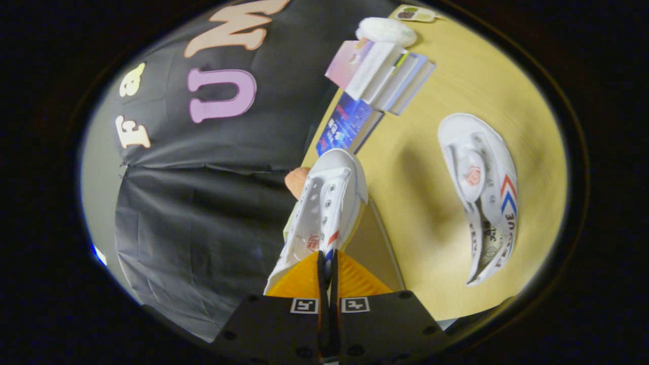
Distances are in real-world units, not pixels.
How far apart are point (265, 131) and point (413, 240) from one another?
807mm

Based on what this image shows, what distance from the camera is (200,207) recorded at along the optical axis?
66.3 centimetres

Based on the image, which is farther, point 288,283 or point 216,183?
point 216,183

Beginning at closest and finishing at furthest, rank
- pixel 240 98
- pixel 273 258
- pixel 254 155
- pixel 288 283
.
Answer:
pixel 288 283
pixel 240 98
pixel 273 258
pixel 254 155

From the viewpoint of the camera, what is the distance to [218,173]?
2.618 feet

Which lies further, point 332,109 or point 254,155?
point 254,155

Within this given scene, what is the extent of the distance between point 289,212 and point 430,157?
74.8cm

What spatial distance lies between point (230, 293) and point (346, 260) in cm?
75.4

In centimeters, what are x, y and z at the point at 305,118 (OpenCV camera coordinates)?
(-11.5, -40.1, 75.3)

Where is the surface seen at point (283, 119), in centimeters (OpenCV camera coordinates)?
(-21.9, -39.0, 72.3)

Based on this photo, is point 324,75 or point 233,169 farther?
point 233,169

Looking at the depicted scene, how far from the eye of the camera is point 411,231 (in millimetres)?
266

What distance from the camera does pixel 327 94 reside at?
667mm

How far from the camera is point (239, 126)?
2.237 ft

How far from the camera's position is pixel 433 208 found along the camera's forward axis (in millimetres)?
227

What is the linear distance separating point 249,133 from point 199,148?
321 mm

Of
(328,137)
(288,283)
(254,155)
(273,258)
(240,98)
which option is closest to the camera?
(288,283)

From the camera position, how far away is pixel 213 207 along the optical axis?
0.694m

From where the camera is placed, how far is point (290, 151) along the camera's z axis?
884 mm

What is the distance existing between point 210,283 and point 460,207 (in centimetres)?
90.1

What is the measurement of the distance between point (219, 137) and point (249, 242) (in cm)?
62.5

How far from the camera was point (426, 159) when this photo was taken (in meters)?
0.240

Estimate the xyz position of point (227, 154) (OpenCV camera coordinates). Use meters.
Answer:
(-0.556, -0.217, 0.777)
